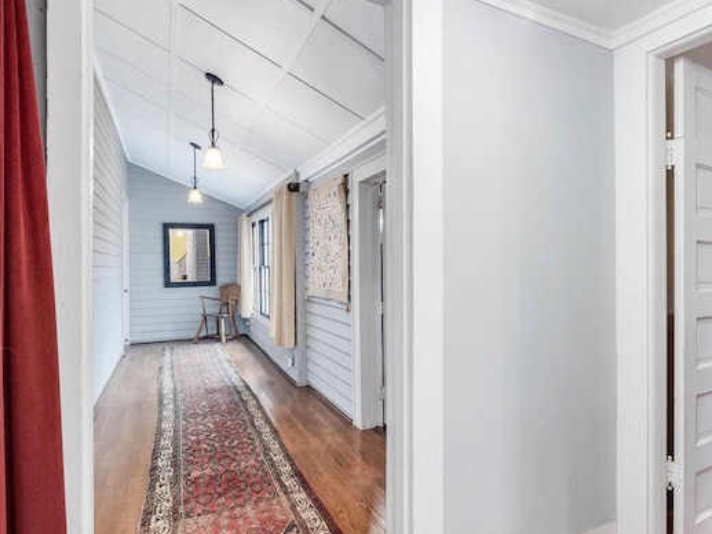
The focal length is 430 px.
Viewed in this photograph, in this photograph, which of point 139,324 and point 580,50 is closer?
point 580,50

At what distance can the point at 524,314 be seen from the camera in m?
1.60

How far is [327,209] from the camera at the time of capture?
12.2 ft

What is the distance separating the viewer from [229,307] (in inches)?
284

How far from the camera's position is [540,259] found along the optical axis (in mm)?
1632

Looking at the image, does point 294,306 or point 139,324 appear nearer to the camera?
point 294,306

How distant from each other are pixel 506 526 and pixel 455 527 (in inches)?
9.1

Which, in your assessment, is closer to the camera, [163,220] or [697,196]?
[697,196]

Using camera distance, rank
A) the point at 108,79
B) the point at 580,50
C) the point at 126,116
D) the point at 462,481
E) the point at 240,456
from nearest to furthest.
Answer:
the point at 462,481 < the point at 580,50 < the point at 240,456 < the point at 108,79 < the point at 126,116

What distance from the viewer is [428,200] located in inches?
56.0

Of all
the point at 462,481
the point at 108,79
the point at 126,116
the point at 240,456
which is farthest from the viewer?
the point at 126,116

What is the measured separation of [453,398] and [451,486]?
0.30 m

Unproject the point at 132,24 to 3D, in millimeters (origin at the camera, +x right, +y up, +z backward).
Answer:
(-1344, 1466, -2716)

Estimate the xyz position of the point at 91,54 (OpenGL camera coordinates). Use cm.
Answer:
(-64, 51, -109)

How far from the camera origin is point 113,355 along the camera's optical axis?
499cm

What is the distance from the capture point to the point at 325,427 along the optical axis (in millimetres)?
3277

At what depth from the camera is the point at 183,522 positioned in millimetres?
2066

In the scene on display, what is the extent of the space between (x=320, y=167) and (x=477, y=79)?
2.43m

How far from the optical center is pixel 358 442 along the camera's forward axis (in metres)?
2.99

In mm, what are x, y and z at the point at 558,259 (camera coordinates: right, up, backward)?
(796, 28, -1671)

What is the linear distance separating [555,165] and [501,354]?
30.1 inches

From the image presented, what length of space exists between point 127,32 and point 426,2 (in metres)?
2.29

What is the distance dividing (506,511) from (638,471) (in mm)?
622
